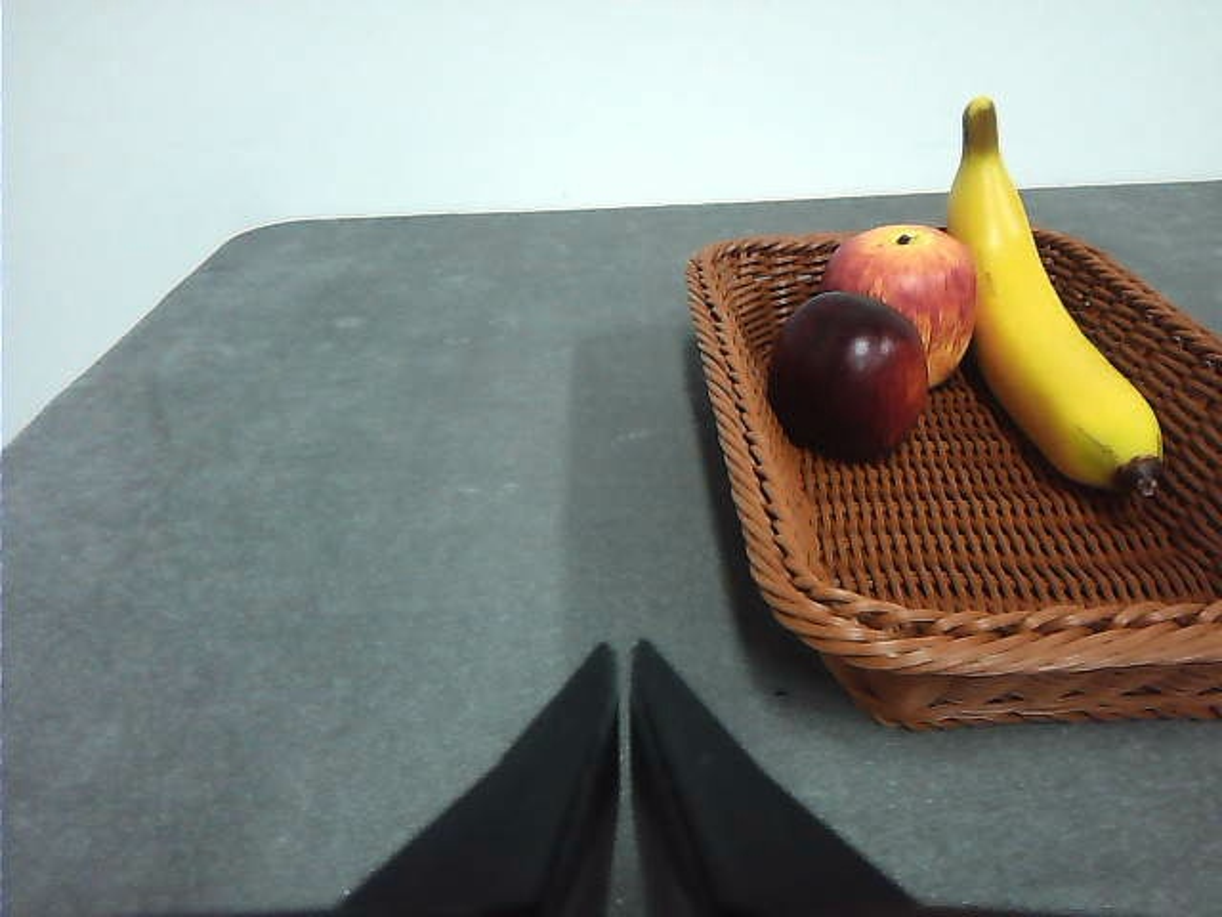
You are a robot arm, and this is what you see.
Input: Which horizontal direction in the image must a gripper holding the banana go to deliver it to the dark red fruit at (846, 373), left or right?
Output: Left.
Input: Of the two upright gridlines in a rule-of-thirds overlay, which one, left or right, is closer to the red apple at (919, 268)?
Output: Right.
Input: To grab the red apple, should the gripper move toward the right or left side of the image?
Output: Right.
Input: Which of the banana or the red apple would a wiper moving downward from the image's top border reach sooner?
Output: The red apple.
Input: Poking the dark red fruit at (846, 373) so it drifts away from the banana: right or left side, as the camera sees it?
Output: Right.
